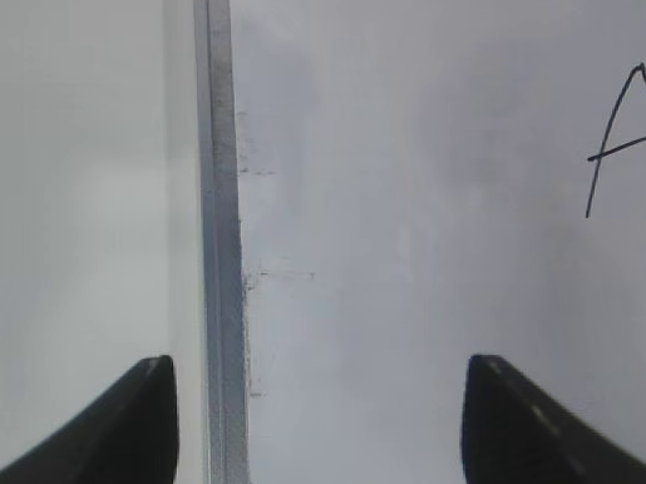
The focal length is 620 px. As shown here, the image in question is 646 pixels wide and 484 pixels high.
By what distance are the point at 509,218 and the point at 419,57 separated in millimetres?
93

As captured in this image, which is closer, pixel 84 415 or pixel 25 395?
pixel 84 415

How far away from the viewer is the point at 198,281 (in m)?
0.268

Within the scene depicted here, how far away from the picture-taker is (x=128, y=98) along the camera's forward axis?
0.918ft

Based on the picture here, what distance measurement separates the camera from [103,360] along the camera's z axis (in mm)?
254

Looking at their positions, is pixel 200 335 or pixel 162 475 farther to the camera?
pixel 200 335

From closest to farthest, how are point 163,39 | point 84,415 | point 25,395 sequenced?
point 84,415, point 25,395, point 163,39

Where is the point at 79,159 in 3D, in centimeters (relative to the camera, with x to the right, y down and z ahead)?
(-10.7, -3.6, 27.0)

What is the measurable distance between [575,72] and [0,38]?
28.1 centimetres

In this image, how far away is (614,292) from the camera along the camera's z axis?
305mm

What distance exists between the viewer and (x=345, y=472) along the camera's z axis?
0.863 feet

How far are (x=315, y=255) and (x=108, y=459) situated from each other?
0.654 feet

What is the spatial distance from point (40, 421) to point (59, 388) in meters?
0.014

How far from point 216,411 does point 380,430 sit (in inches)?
2.80

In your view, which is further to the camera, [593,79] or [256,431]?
[593,79]

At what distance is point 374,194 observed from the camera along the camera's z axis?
29.2 cm

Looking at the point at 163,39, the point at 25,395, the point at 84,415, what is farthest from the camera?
the point at 163,39

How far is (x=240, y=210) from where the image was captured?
0.278 meters

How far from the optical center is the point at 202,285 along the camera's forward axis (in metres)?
0.268

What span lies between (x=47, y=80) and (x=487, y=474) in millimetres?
252

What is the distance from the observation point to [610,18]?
13.37 inches

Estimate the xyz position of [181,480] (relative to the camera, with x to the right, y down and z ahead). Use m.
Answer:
(-0.057, 0.096, 0.250)

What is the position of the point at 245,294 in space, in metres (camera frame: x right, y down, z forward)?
(-0.034, 0.023, 0.271)
